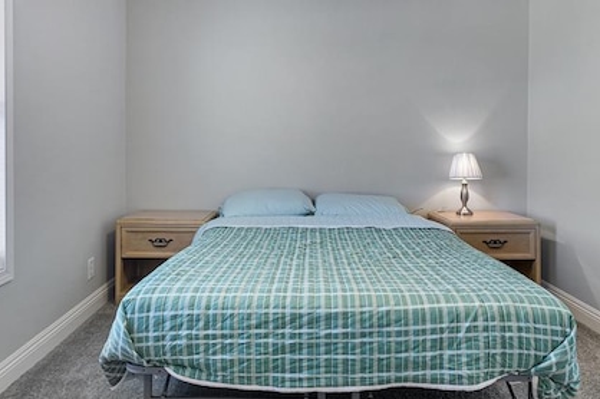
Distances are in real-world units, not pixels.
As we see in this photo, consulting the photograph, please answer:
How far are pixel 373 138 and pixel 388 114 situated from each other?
23cm

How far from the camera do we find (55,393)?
1910mm

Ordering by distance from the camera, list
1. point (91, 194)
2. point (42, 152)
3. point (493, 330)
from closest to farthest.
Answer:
point (493, 330)
point (42, 152)
point (91, 194)

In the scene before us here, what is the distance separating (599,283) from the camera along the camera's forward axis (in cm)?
256

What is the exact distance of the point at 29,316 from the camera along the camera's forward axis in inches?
85.0

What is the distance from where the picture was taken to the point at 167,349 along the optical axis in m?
1.44

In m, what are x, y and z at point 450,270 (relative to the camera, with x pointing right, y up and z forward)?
(0.62, -0.29, 1.71)

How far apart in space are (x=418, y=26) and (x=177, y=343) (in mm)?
2937

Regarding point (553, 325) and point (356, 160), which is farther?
point (356, 160)

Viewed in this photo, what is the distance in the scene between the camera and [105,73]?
294 centimetres

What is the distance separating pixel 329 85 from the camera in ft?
10.8

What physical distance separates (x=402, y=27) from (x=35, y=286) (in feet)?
9.99

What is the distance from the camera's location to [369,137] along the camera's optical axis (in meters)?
3.33

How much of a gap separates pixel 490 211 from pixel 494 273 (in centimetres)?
178

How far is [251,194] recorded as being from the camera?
3.12 m

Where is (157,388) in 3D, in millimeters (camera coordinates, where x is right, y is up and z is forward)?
(-691, -914, 2042)

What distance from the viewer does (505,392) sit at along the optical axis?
1.95 m

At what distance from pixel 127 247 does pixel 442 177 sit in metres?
2.46

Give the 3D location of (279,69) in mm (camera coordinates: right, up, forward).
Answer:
(-164, 1041, 3295)

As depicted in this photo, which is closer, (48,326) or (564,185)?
(48,326)

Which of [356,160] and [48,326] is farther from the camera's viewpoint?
[356,160]

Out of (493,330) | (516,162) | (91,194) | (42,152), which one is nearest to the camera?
(493,330)

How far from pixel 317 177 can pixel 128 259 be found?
157cm
